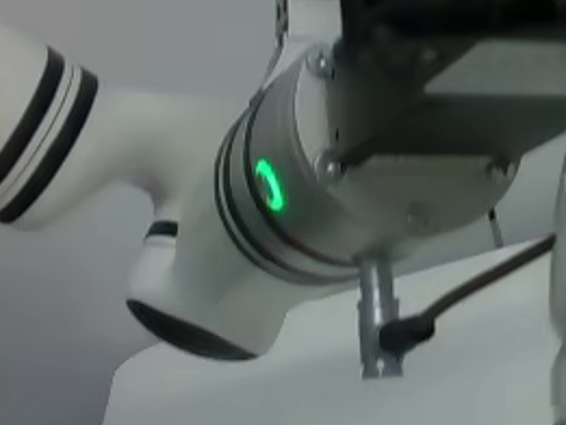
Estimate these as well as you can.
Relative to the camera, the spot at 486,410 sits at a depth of 61.0 centimeters.
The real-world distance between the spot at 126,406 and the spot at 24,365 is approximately 10.0 centimeters.
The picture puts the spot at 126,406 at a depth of 72.7 centimeters.
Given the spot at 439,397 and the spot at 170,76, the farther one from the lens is the spot at 170,76.
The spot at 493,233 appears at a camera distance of 79.9 centimeters.
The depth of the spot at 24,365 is 80.0 centimeters.
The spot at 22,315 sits 79.0 centimeters from the camera.
